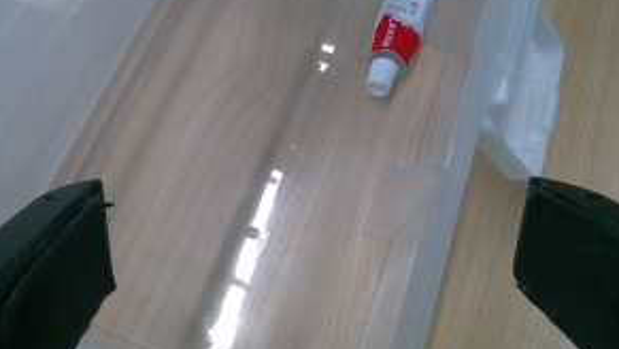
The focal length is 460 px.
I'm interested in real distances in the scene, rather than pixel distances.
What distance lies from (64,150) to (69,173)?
0.63 inches

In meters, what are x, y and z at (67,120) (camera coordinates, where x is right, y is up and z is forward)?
(-0.148, 0.033, 0.266)

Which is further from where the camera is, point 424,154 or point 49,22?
point 49,22

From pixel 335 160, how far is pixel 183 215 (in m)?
0.088

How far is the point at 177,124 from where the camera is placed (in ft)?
0.867

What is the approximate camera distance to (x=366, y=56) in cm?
27.7

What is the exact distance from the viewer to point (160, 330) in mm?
224

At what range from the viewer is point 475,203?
248mm

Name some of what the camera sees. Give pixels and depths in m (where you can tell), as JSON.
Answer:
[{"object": "white latch", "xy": [524, 77]}, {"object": "small white-and-red tube", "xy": [400, 7], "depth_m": 0.270}]

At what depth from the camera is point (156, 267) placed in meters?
0.235

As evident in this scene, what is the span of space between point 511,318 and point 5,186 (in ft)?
0.923

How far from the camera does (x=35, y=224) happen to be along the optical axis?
6.9 centimetres

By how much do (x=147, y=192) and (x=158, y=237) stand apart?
0.088ft

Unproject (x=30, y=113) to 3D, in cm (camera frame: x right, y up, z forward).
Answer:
(-17.3, 3.8, 26.9)

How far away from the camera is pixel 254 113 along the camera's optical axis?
0.873ft

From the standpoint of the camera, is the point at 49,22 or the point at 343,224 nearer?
the point at 343,224

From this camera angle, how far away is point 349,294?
23.1cm

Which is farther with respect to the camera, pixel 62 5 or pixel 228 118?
pixel 62 5
